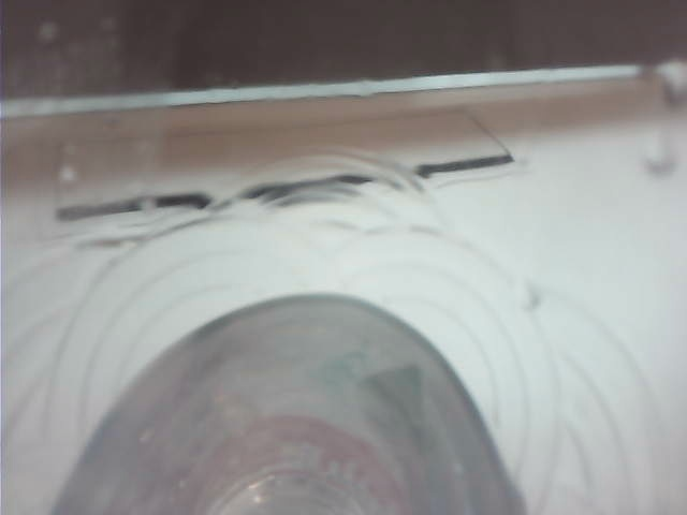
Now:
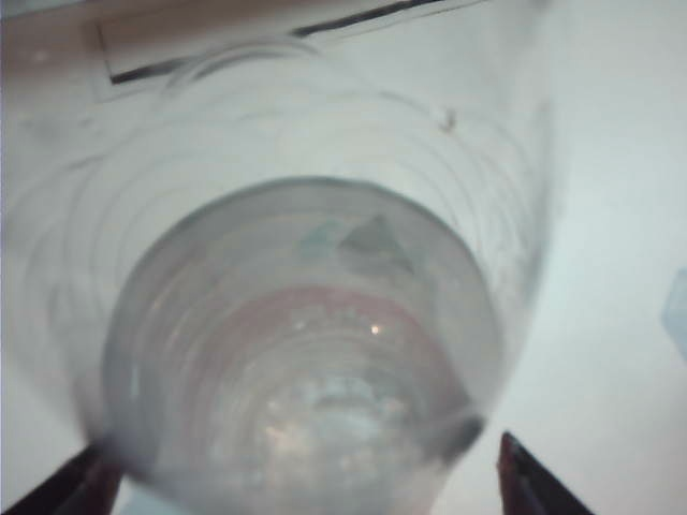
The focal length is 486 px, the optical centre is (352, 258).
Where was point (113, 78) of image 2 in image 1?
[61, 213]
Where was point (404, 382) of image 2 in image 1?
out of view
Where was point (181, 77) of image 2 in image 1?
[136, 225]
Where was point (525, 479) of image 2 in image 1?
on the gripper
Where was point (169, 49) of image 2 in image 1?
[130, 189]
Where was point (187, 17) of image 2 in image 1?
[158, 155]
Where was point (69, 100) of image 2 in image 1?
[5, 233]
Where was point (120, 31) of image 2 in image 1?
[84, 159]
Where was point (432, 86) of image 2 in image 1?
[393, 276]
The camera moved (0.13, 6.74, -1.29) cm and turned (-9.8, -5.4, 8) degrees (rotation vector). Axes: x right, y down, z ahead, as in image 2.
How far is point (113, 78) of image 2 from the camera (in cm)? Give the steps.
Same point in image 1: (61, 213)
Lens distortion: small
Without the rotation = (61, 213) rotated by (9.8, 5.4, -8) degrees = (105, 169)
Disparity in y = 169 - 78 = 91 px
Pixels from centre = 169 - 258 = -89 px
Depth = (focal length * move down - pixels from centre * move ahead) / disparity = (486 * 6.74 - (-89) * (-1.29)) / 91 = (3275.64 - 114.81) / 91 = 3160.83 / 91 = 34.7 cm
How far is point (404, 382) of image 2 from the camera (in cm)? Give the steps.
Same point in image 1: out of view, so can't triangulate
Depth by eye ~ 20.7 cm
